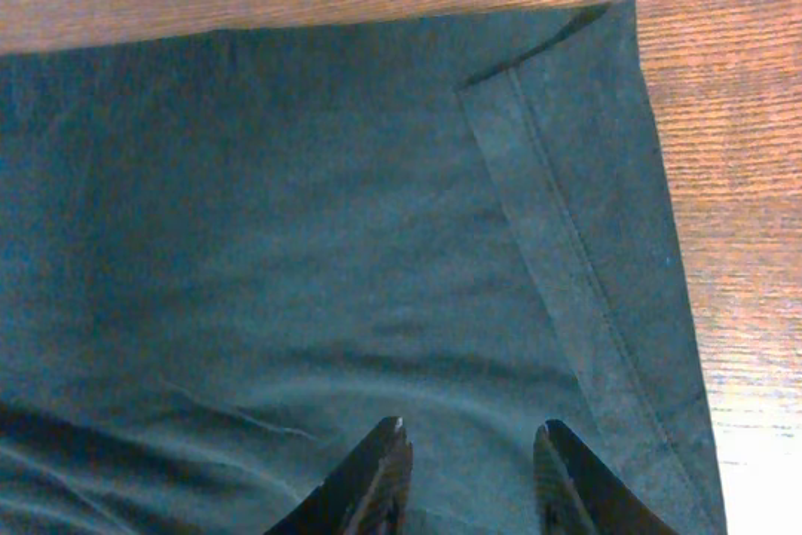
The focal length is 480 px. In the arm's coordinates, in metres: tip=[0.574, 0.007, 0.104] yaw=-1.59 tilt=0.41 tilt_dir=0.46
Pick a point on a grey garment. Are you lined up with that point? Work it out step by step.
Grey garment: at (336, 228)
Where the gripper would land: (521, 333)
Gap right in the image ≈ -0.082 m
Gap up in the image ≈ 0.043 m
Image right, in the arm's axes = (cos(yaw), sin(yaw)) = (cos(-1.59), sin(-1.59)) = (-0.019, -1.000)
Image up, in the arm's axes = (-sin(yaw), cos(yaw)) = (1.000, -0.019)
Move = gap right × image right + gap up × image up = -0.082 × (-0.019, -1.000) + 0.043 × (1.000, -0.019) = (0.045, 0.081) m
Goal = tip + move = (0.574, 0.007) + (0.045, 0.081) = (0.619, 0.088) m
Distance to move = √(0.045² + 0.081²) = 0.093 m
Lined up (within 0.02 m)? 0.093 ≥ 0.02, so no
